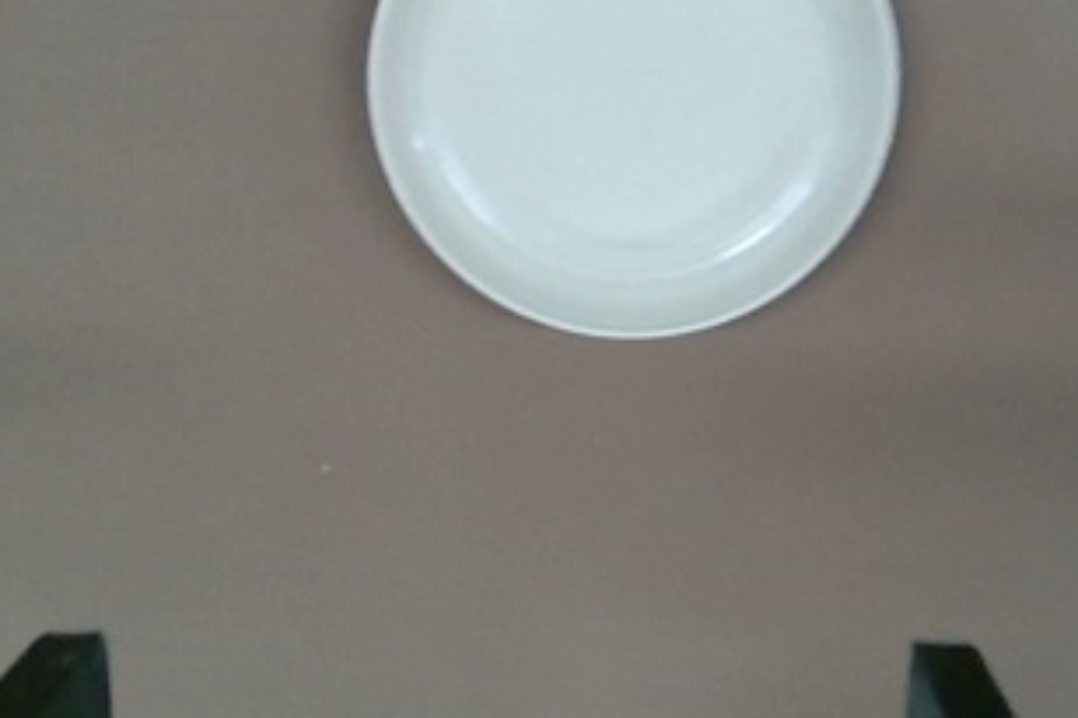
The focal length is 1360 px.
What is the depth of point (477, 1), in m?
0.520
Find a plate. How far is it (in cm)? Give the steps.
Location: (638, 33)
Edge pixels: (369, 78), (897, 78)
Apparent size = 897 - 369 = 528 px
True size ≈ 19.9 cm
Distance from the camera = focal length × true size / apparent size = 1360 × 19.9 / 528 = 51.3 cm
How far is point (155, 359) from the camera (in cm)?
56.4
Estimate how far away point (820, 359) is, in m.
0.560
